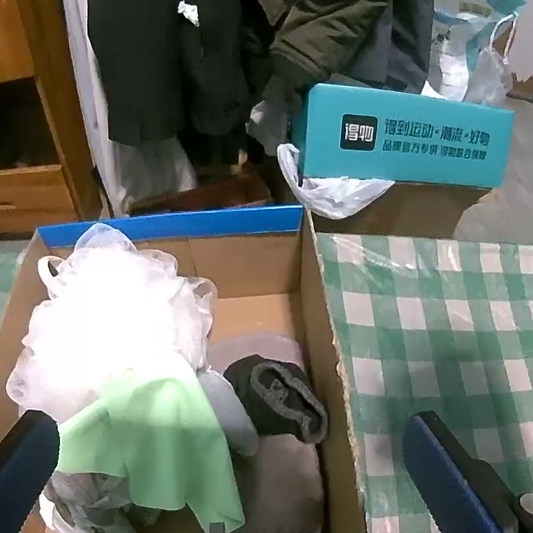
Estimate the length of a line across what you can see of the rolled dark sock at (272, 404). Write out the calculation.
Real size ~ 4.4 cm
Edges: (250, 418), (309, 383)
Apparent size = sqrt((309 - 250)**2 + (418 - 383)**2) = 69 px
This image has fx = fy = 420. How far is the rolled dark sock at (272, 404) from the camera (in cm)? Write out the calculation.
Depth = focal length * real size / apparent size = 420 * 4.4 / 69 = 26.8 cm
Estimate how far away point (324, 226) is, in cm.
69.0
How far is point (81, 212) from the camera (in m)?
0.87
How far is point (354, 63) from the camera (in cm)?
53.1
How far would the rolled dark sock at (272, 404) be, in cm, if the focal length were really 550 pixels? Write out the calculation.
Depth = focal length * real size / apparent size = 550 * 4.4 / 69 = 35.1 cm
